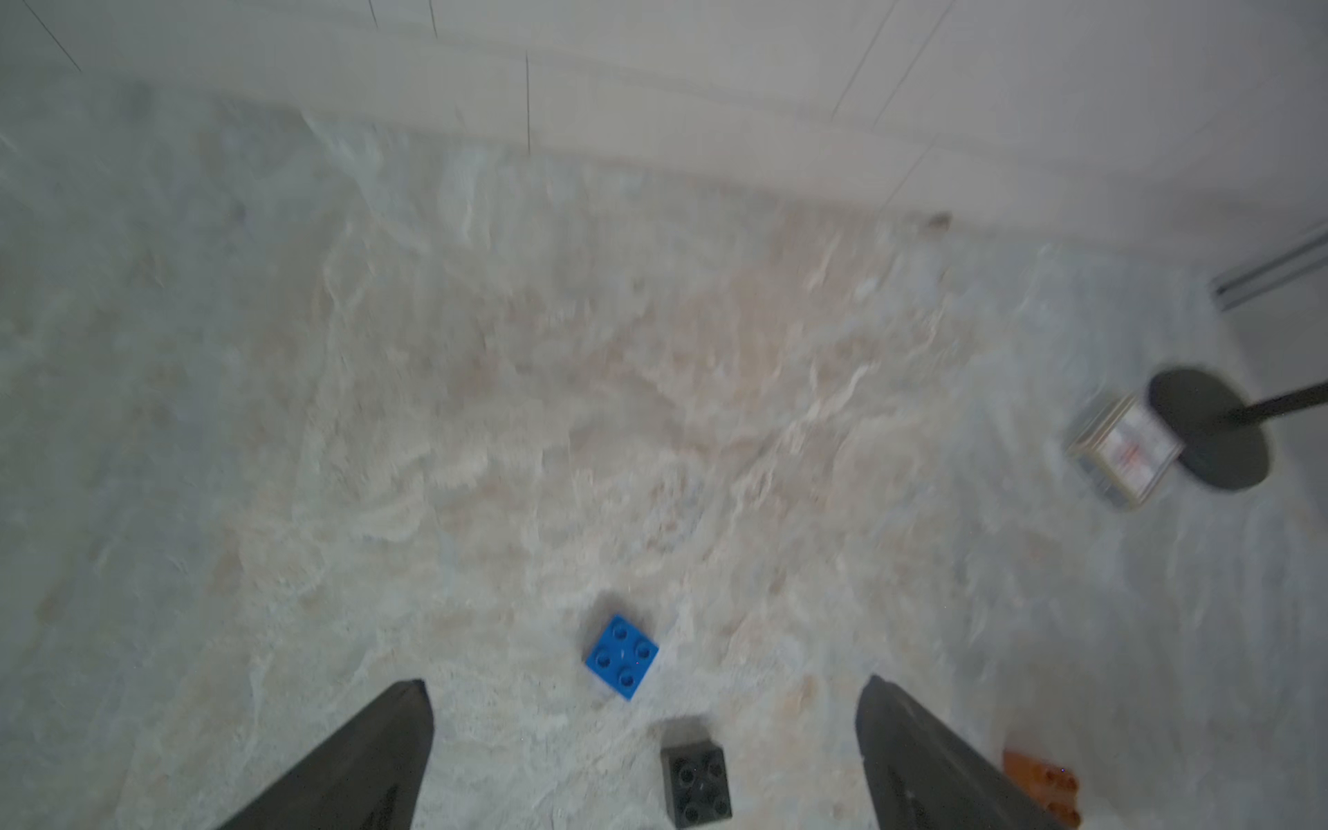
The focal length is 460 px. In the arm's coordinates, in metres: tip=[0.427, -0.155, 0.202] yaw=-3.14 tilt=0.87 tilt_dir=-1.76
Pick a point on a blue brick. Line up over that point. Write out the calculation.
Blue brick: pixel (621, 656)
Spot straight below the gripper: (574, 660)
Gap right in the picture ≈ 0.025 m
Gap up in the picture ≈ 0.002 m
Picture right, in the arm's axes = (cos(yaw), sin(yaw)) = (cos(-3.14), sin(-3.14)) = (-1.000, -0.002)
Picture up, in the arm's axes = (-sin(yaw), cos(yaw)) = (0.002, -1.000)
Move = gap right * picture right + gap up * picture up = 0.025 * (-1.000, -0.002) + 0.002 * (0.002, -1.000) = (-0.025, -0.002) m
New position = tip + move = (0.427, -0.155) + (-0.025, -0.002) = (0.402, -0.157) m
Distance to move = sqrt((-0.025)^2 + (-0.002)^2) = 0.025 m
Lined up before the move (within 0.02 m)? 0.025 >= 0.02, so no
